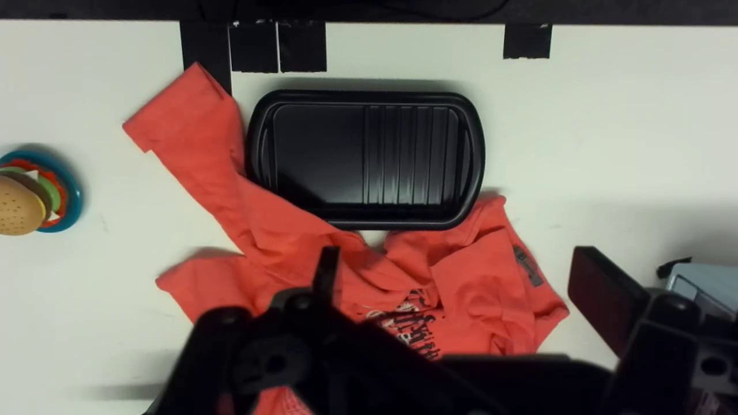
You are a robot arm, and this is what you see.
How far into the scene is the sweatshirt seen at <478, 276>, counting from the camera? 20.0 inches.
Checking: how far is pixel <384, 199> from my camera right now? 19.4 inches.
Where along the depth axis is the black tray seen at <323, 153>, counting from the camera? 18.7 inches.
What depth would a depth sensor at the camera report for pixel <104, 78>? 17.8 inches.
